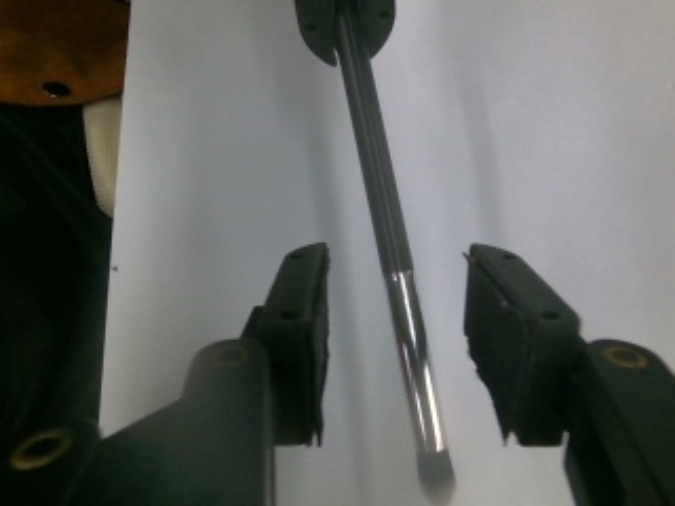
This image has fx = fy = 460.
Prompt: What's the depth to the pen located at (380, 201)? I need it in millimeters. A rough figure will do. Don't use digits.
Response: one hundred seven millimetres

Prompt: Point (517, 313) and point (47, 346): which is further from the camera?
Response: point (47, 346)

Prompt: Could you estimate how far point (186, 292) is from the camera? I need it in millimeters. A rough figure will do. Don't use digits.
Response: one hundred seventy-nine millimetres

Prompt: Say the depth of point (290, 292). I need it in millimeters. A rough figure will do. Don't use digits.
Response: eighty-four millimetres

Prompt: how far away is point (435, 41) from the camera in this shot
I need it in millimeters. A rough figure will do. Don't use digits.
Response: one hundred eighty-three millimetres

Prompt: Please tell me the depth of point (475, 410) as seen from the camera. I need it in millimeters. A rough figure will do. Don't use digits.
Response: one hundred sixty-three millimetres

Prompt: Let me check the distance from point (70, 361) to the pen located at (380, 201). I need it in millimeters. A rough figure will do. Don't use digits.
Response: two hundred twelve millimetres

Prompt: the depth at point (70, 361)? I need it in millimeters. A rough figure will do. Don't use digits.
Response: two hundred forty-two millimetres

